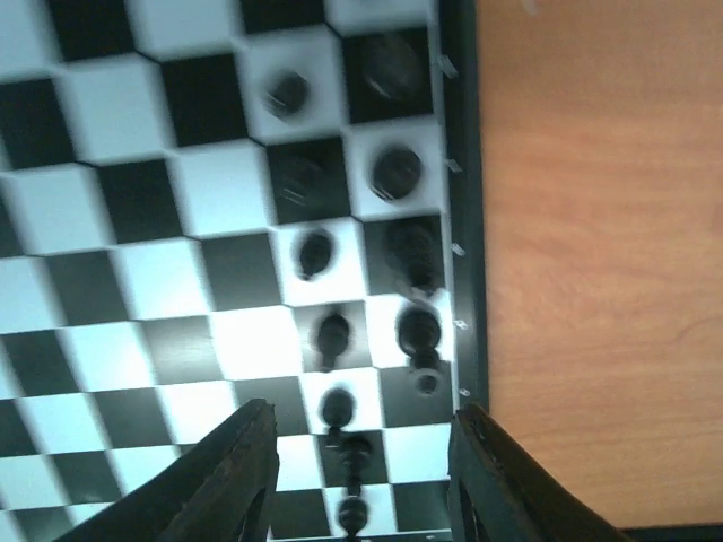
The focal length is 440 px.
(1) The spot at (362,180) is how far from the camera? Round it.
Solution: Around 6 in.
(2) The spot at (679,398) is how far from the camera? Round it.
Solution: Around 8 in.
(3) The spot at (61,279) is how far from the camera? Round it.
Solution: Around 7 in.
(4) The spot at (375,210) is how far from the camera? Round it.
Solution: Around 6 in.
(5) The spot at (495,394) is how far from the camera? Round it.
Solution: Around 8 in.
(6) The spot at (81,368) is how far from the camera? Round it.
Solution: Around 7 in.
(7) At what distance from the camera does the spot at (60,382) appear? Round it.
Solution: Around 8 in.
